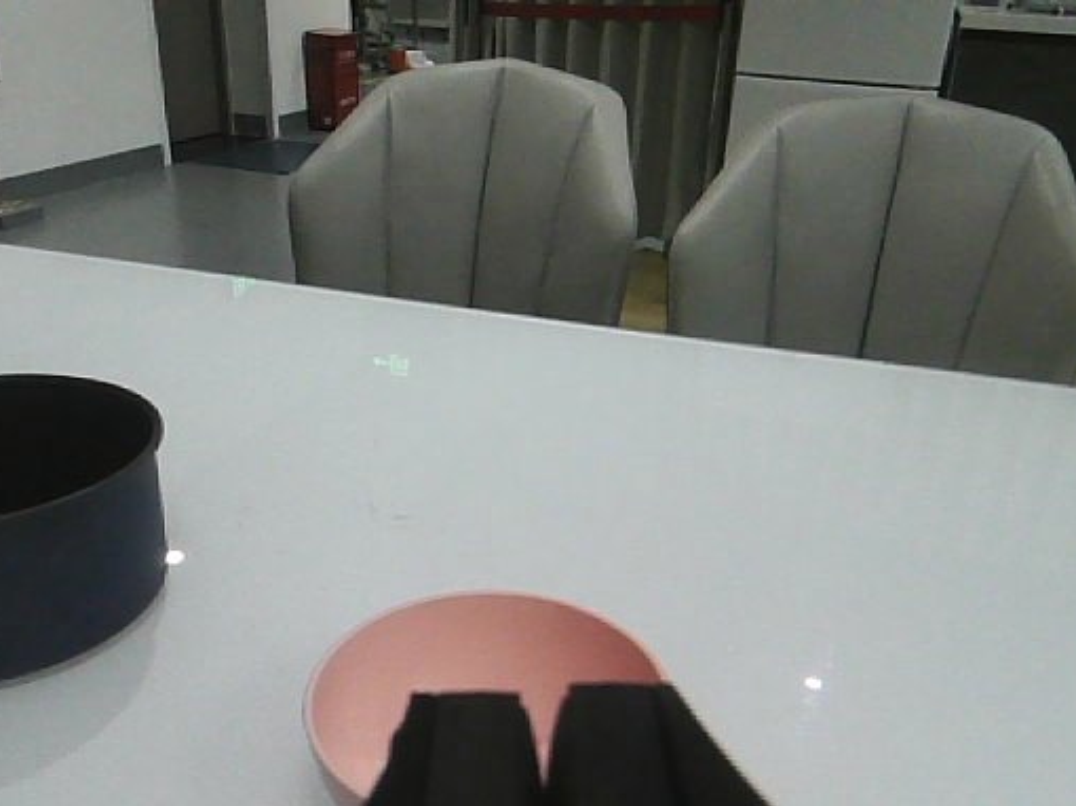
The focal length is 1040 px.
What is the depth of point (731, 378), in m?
0.847
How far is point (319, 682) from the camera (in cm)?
38.9
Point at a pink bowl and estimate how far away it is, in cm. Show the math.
Pixel: (528, 644)
Edge pixels: (306, 729), (634, 640)
Size in the image = sqrt((634 - 306)^2 + (729 - 640)^2) = 340 px
Physical size: about 13.7 cm
Depth = focal length * physical size / size in the image = 1040 * 13.7 / 340 = 41.9 cm
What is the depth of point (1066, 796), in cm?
43.1
